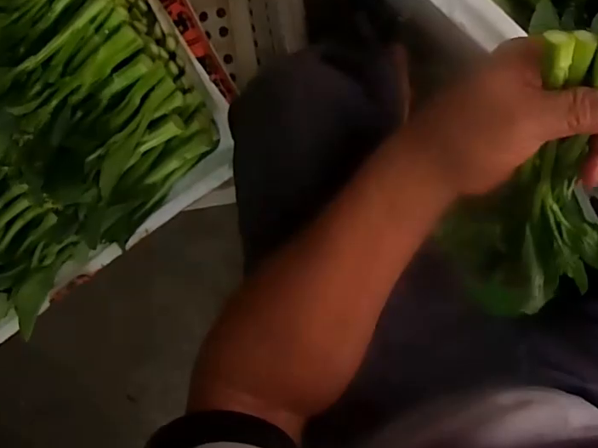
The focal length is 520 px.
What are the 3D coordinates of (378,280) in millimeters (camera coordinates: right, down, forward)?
(51, 38, 346)

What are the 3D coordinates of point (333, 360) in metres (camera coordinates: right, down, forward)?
(0.019, 0.097, 0.364)

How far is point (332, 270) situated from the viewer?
32.9cm

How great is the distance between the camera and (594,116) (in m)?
0.231

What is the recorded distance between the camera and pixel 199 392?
37.1 cm

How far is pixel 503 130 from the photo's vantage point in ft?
0.817

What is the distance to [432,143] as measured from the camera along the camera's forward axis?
0.273m

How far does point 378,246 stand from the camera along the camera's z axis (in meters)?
0.323

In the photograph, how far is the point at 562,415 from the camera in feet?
1.121

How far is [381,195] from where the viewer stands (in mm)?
302

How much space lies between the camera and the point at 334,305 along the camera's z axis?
0.344 meters
